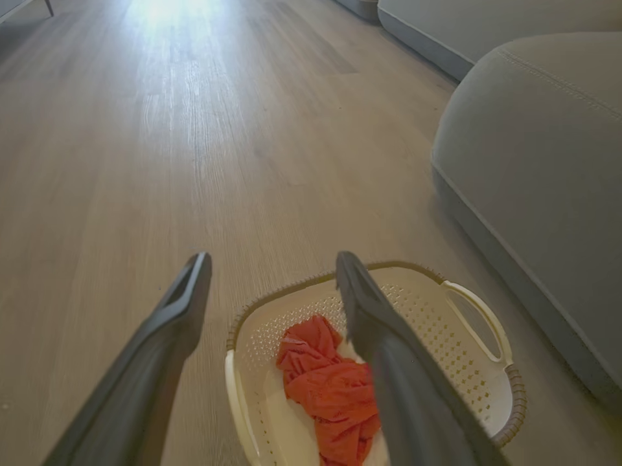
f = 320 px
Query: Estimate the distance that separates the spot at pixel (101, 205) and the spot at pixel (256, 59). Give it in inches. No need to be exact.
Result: ~37 inches
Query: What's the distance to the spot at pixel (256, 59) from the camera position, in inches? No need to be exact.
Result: ~51 inches
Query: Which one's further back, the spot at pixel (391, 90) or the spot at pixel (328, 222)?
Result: the spot at pixel (391, 90)
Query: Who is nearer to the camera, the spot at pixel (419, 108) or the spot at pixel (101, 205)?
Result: the spot at pixel (101, 205)
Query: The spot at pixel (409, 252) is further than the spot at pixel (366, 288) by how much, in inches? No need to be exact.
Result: ~22 inches
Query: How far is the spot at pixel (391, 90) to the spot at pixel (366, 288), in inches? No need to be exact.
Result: ~47 inches
